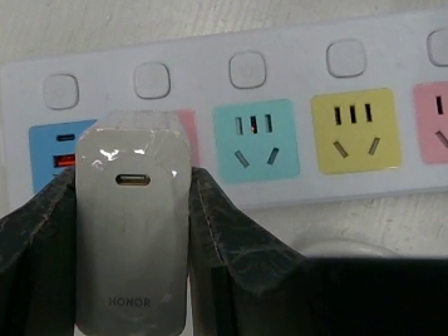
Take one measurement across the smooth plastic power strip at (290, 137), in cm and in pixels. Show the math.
Real size ≈ 7.6 cm
Opposite edges: (280, 27), (296, 202)
Size in pixels = √((296 - 280)² + (202 - 27)²) = 176 px
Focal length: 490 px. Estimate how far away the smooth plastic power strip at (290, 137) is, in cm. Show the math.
Distance from the camera = focal length · real size / size in pixels = 490 · 7.6 / 176 = 21.2 cm
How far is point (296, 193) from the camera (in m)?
0.209
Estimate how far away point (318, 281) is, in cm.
4.0
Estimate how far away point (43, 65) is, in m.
0.227
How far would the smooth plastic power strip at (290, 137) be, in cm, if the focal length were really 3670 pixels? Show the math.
Distance from the camera = focal length · real size / size in pixels = 3670 · 7.6 / 176 = 158.5 cm
